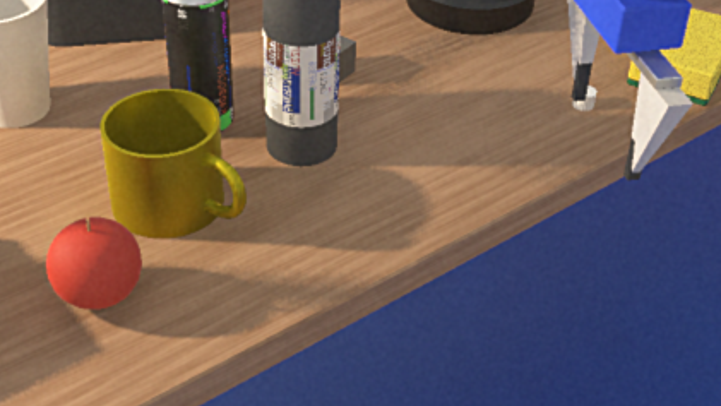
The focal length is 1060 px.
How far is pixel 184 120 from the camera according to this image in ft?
2.714

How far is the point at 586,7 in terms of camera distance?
54.7 cm

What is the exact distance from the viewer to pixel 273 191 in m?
0.843

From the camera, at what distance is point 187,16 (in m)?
0.816

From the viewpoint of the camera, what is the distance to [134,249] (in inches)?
28.38

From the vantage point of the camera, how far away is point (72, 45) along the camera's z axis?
3.280 ft

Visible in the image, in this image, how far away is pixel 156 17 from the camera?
3.275ft

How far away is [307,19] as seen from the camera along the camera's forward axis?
0.780 m
